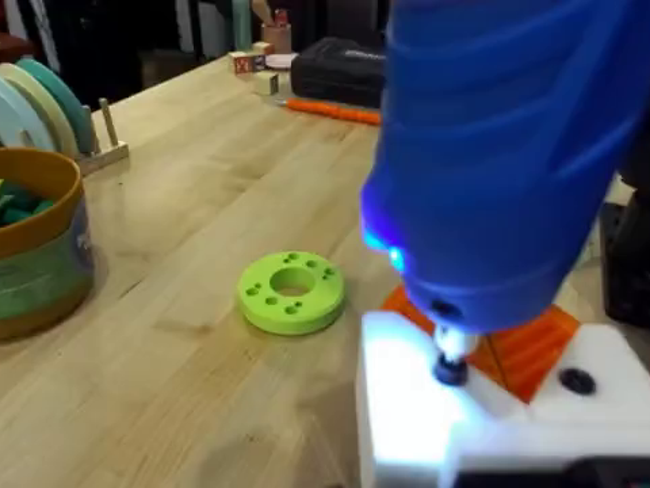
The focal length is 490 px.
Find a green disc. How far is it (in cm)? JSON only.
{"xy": [293, 283], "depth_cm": 42.5}
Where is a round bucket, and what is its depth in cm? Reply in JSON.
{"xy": [0, 279], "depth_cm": 32.9}
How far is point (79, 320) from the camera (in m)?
0.387
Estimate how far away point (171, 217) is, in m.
0.512
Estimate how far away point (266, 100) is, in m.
0.801
